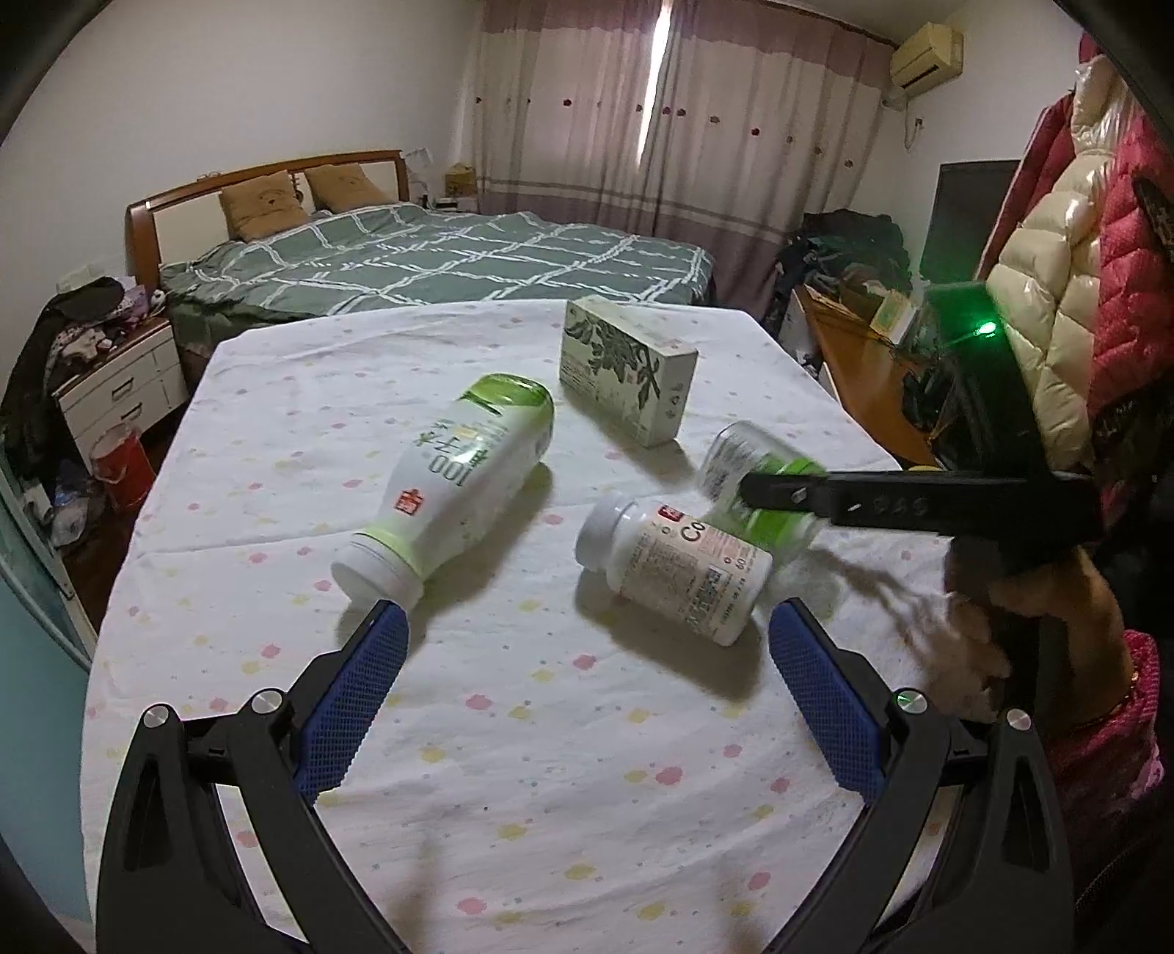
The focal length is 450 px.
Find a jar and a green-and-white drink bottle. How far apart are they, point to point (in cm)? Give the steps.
Jar: pixel (730, 458), depth ≈ 22.3 cm
Green-and-white drink bottle: pixel (456, 478), depth ≈ 19.1 cm
Offset in the image plane ≈ 13.1 cm
Depth offset = 22.3 − 19.1 = 3.2 cm
Total distance = √(offset in the image plane² + depth offset²) = √(13.1² + 3.2²) = 13.5 cm
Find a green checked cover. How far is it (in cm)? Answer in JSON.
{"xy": [441, 257], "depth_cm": 138.2}
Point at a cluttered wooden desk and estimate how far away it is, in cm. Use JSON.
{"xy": [859, 368], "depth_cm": 108.0}
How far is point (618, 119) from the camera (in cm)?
227.5
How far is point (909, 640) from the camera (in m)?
0.20
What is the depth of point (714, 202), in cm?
243.6
